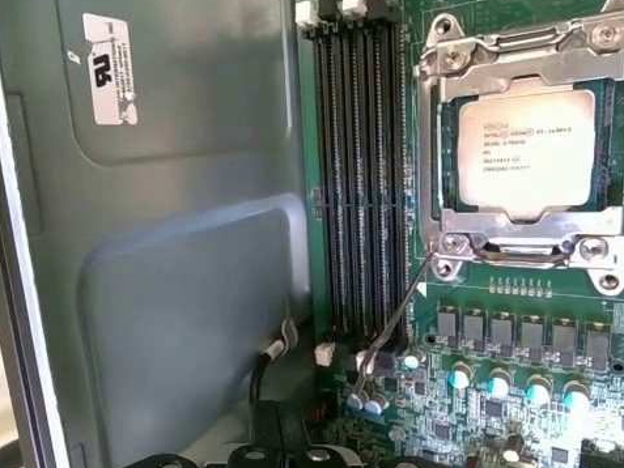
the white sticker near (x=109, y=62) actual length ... 0.030 m
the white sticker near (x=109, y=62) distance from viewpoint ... 0.151 m
